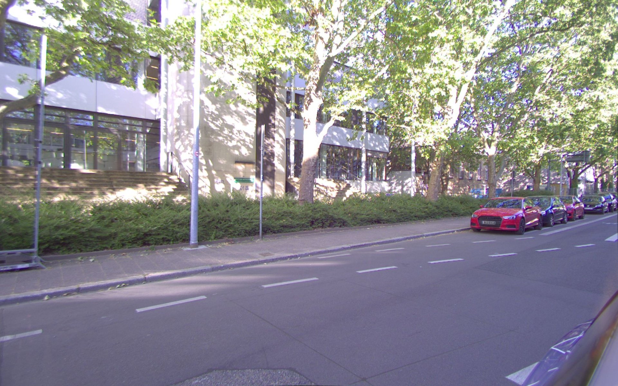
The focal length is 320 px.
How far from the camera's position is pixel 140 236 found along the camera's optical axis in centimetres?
753

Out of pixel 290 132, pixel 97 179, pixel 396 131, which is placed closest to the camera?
pixel 97 179

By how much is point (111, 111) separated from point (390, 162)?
3470 cm

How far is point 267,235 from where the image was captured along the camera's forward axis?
957 centimetres

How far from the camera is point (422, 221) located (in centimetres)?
1502

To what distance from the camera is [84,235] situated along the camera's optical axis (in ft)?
22.4

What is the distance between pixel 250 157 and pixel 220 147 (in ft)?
6.06

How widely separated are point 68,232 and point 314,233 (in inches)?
258

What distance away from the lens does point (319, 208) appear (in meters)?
11.3

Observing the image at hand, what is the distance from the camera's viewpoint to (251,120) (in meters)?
18.3

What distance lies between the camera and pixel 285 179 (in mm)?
21254

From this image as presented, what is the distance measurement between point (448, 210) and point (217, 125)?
1301 centimetres

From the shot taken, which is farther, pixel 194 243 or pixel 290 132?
pixel 290 132

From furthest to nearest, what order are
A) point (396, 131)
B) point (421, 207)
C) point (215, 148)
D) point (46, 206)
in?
point (396, 131) → point (215, 148) → point (421, 207) → point (46, 206)

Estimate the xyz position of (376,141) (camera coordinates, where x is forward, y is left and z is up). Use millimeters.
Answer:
(33286, -7419, 4794)

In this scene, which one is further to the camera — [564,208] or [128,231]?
[564,208]

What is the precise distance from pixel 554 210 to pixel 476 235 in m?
6.95

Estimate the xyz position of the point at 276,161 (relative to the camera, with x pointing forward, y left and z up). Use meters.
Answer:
(19.45, 1.76, 1.65)

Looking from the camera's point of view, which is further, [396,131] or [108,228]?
[396,131]

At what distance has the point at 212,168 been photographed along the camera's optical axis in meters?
16.9

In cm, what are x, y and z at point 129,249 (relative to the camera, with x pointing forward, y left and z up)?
(720, 395, -131)

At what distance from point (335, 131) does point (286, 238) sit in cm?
2128

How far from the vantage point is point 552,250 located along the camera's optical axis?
822 centimetres
